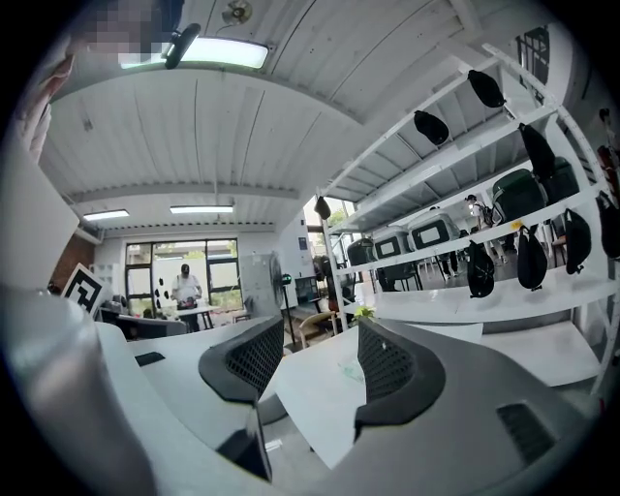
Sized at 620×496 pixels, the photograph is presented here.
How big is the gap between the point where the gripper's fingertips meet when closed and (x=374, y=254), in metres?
1.210

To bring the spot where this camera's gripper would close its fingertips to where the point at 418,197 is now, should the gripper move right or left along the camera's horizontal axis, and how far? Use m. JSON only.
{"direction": "right", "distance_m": 0.806}

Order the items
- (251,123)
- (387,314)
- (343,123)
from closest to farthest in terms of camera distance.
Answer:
(387,314) → (251,123) → (343,123)

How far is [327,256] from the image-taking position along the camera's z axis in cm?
528.5

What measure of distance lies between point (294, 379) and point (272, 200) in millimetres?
3402

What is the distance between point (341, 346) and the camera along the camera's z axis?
612 mm

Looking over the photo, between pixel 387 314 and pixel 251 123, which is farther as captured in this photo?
pixel 251 123

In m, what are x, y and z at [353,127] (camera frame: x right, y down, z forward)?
(0.480, -1.584, 1.595)

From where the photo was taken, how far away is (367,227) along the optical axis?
1.573 metres

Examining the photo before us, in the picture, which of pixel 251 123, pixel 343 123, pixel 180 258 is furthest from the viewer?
pixel 180 258

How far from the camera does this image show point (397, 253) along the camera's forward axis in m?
1.010

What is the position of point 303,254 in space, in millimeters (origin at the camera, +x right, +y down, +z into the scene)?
(-452, 263, 5012)

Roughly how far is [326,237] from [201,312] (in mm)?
2156

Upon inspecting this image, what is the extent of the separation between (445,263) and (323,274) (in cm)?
346.7

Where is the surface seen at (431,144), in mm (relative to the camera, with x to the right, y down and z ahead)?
(983, -875, 906)

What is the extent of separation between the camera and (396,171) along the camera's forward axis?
129.2 centimetres

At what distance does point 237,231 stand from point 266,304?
2253 mm

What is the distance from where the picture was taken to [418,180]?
706 millimetres

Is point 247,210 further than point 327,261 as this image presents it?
No

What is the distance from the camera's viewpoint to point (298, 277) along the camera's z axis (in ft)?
15.203

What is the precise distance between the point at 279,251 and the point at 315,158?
307.5cm

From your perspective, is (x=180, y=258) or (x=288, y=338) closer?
(x=288, y=338)

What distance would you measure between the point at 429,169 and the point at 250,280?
3957mm

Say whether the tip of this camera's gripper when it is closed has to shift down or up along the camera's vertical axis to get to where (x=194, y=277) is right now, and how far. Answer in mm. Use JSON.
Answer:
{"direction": "down", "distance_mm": 561}

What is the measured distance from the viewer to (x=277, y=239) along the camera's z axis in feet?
15.277

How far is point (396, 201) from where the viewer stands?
0.991 m

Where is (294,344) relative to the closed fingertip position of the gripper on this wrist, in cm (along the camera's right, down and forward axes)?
(-31.1, 137.0, 178.0)
